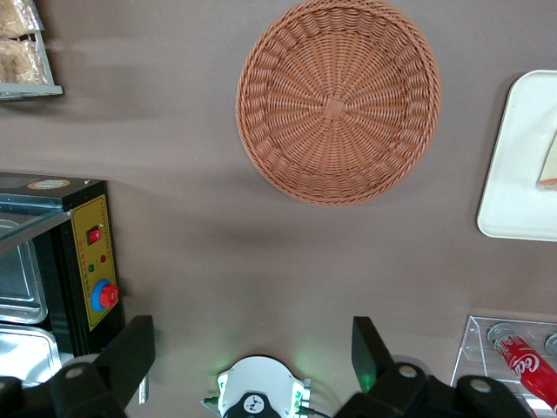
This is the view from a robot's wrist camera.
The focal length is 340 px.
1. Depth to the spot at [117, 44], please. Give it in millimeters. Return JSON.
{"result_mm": 539}
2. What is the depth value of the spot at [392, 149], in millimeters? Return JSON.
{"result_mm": 531}
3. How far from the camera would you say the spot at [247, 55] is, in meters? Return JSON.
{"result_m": 0.526}
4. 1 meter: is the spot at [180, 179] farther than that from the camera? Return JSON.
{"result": false}
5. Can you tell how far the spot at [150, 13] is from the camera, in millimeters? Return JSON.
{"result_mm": 519}
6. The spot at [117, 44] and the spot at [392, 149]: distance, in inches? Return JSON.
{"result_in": 18.5}
